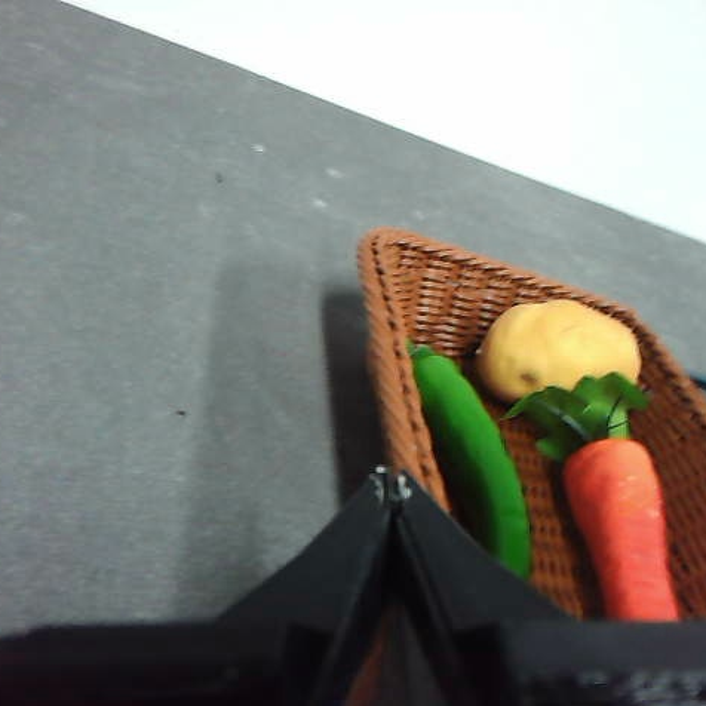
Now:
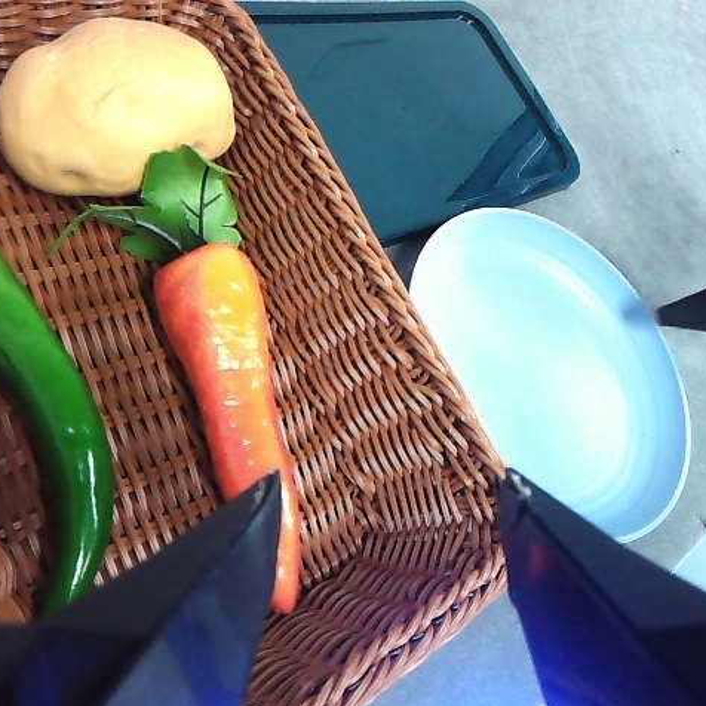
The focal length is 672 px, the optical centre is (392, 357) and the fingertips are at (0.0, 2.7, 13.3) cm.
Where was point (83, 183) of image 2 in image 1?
[530, 386]
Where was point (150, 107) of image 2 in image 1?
[593, 344]
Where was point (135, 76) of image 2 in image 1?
[588, 324]
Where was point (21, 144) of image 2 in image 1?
[501, 351]
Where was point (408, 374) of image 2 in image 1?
out of view
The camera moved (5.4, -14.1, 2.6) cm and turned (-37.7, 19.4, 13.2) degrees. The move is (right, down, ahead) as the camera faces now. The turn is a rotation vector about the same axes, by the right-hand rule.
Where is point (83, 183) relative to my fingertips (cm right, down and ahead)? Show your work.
In image 1: (530, 386)
Lens distortion: small
With the camera's turn undone = (530, 386) rotated by (37.7, -19.4, -13.2) degrees = (240, -128)
Disparity in y = -128 - 183 = -311 px
Pixels from centre = -128 - 357 = -485 px
Depth = (focal length × move down - pixels from centre × move ahead) / disparity = (672 × (-14.1) - (-485) × 2.6) / (-311) = (-9475.2 - (-1261)) / (-311) = -8214.2 / (-311) = 26.4 cm
Right of the camera = (x - centre x) × depth / focal length = (83 - 392) × 26.4 / 672 = -12.1 cm
Down from the camera = (y - centre y) × depth / focal length = (183 - 357) × 26.4 / 672 = -6.8 cm
Offset = (right, down, depth) - fingertips = (-12.1, -6.8, 26.4) - (0.0, 2.7, 13.3) = (-12.1, -9.5, 13.1) cm
Would closing now pinch that exact spot? no
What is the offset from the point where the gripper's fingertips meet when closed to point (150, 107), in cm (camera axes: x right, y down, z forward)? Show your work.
In image 1: (593, 344)
Lens distortion: small
With the camera's turn undone = (593, 344) rotated by (37.7, -19.4, -13.2) degrees = (304, -204)
Disparity in y = -204 - 107 = -311 px
Pixels from centre = -204 - 357 = -561 px
Depth = (focal length × move down - pixels from centre × move ahead) / disparity = (672 × (-14.1) - (-561) × 2.6) / (-311) = (-9475.2 - (-1458.6)) / (-311) = -8016.6 / (-311) = 25.8 cm
Right of the camera = (x - centre x) × depth / focal length = (150 - 392) × 25.8 / 672 = -9.3 cm
Down from the camera = (y - centre y) × depth / focal length = (107 - 357) × 25.8 / 672 = -9.6 cm
Offset = (right, down, depth) - fingertips = (-9.3, -9.6, 25.8) - (0.0, 2.7, 13.3) = (-9.3, -12.3, 12.5) cm
Would closing now pinch that exact spot? no
